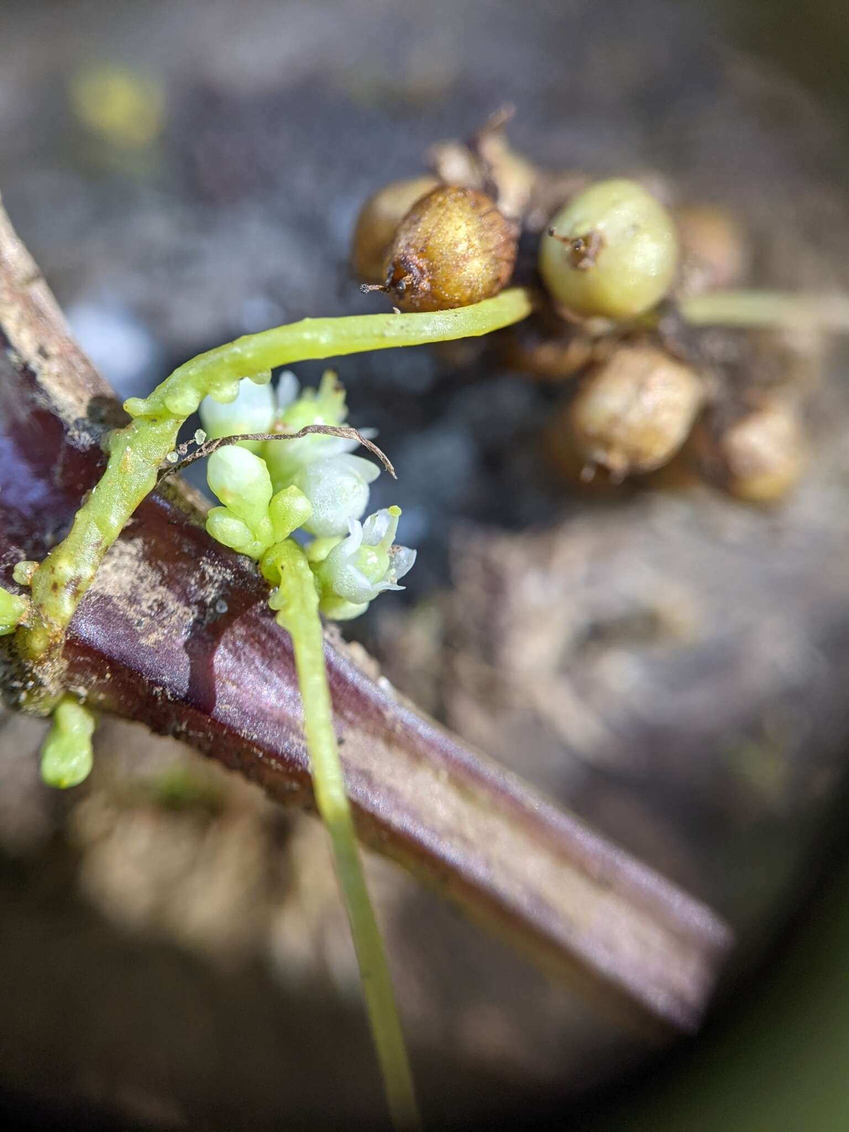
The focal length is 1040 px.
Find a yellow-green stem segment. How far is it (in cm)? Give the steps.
Location: (185, 401)
Edges: (18, 632), (516, 288)
Apparent span = √((516 − 18)² + (632 − 288)²) = 605 px
Real span ≈ 1.1 cm
Depth = focal length × real span / apparent span = 1040 × 1.1 / 605 = 1.9 cm
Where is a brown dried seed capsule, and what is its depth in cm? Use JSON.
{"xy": [450, 251], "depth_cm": 2.0}
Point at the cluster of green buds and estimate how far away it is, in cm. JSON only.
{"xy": [302, 491], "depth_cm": 2.1}
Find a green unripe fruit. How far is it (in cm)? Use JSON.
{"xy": [610, 251], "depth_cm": 2.2}
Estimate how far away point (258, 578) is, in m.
0.020
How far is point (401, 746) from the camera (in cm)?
2.2
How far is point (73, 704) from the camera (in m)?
0.020
